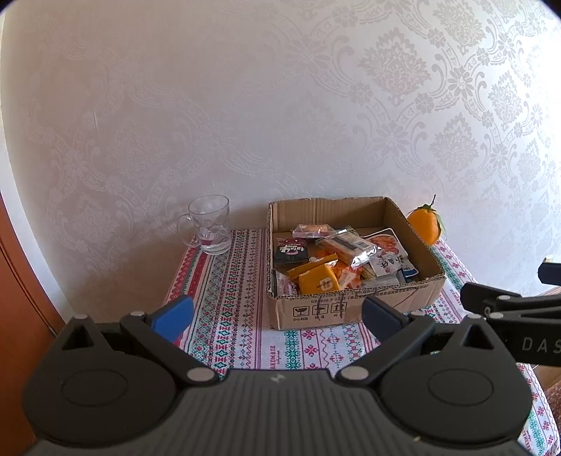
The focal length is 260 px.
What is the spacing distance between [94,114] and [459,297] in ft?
2.552

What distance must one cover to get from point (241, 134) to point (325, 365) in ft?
1.327

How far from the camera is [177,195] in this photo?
1.674ft

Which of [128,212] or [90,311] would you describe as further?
[90,311]

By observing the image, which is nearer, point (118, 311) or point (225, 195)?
point (225, 195)

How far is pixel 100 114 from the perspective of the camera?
1.315ft

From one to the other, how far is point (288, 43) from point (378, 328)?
45.8cm

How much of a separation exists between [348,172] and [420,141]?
179mm

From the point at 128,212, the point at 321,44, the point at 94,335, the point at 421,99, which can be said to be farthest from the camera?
the point at 128,212

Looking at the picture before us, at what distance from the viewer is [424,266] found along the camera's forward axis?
14.52 inches

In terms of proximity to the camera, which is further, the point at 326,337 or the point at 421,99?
the point at 421,99

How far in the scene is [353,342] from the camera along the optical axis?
1.029 feet

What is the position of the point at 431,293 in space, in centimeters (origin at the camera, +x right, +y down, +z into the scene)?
(22.0, 8.1, 31.6)

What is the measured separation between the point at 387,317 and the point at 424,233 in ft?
1.427

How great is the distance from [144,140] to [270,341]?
43.2cm

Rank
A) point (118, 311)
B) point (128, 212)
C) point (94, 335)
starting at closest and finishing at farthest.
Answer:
point (94, 335) → point (128, 212) → point (118, 311)

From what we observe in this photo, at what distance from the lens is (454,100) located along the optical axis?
41.0 cm

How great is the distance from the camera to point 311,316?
12.59 inches

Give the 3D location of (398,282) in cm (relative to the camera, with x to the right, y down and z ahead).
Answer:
(17.8, 6.8, 34.8)

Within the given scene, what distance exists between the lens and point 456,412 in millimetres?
38

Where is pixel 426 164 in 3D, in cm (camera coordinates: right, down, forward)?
(33.0, -15.6, 48.9)

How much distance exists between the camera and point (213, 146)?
1.518 ft

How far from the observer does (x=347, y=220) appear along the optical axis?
0.524 m
